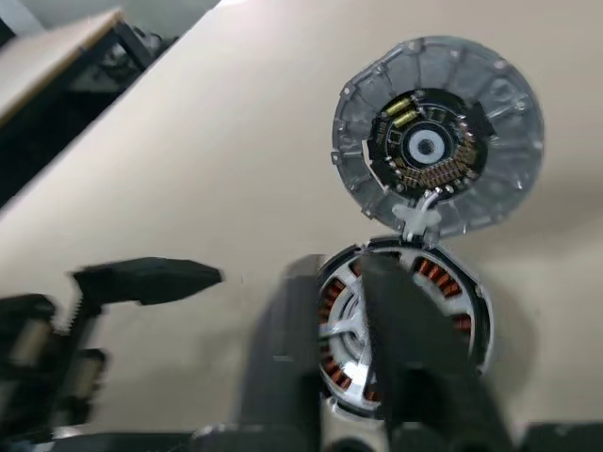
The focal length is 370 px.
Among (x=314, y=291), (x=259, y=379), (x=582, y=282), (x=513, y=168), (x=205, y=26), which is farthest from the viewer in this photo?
(x=205, y=26)

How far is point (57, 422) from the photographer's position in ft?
0.556

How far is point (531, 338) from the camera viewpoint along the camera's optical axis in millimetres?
167

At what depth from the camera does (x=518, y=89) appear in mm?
124

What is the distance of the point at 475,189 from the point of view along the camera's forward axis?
0.474 feet

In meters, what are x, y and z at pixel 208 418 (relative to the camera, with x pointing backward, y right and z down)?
(-0.211, -0.050, 0.111)

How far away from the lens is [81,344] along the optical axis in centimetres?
18.8

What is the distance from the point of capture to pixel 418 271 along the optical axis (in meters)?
0.147

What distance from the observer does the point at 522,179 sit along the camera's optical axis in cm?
13.3

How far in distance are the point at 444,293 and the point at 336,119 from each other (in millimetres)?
83

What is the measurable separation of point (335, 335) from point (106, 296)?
0.129 meters

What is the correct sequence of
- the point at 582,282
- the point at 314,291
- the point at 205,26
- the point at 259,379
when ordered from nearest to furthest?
the point at 259,379 < the point at 314,291 < the point at 582,282 < the point at 205,26

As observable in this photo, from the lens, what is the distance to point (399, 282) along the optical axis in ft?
0.280

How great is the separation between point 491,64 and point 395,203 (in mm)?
63

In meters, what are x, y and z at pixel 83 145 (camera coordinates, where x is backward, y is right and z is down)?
(-0.566, -0.327, -0.123)

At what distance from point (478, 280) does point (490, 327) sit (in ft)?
0.069

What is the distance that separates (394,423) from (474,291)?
10.4cm

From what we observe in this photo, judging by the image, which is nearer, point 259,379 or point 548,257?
point 259,379

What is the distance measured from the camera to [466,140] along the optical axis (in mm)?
140

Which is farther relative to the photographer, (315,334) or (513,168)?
(513,168)

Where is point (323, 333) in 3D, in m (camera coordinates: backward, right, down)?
(-0.151, 0.011, 0.044)

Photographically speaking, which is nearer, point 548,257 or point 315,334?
point 315,334
